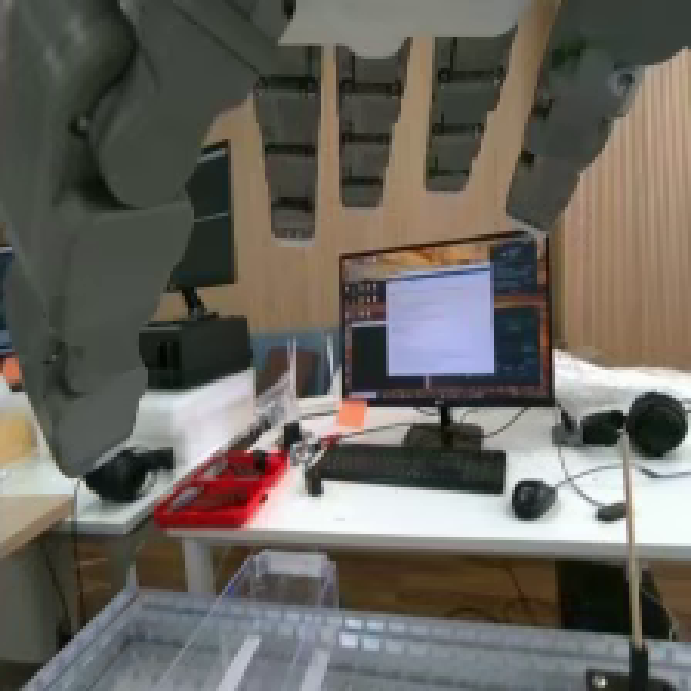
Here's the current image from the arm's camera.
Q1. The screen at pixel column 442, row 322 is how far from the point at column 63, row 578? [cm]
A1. Estimated: 162 centimetres.

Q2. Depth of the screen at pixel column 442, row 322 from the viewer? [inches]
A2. The screen at pixel column 442, row 322 sits about 42 inches away.

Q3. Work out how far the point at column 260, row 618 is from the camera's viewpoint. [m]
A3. Depth: 0.43 metres.

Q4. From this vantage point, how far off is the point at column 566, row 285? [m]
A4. About 2.29 metres.

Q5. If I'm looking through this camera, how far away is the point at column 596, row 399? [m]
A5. Close to 1.02 metres.

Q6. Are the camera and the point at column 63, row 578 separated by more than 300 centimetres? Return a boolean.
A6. False

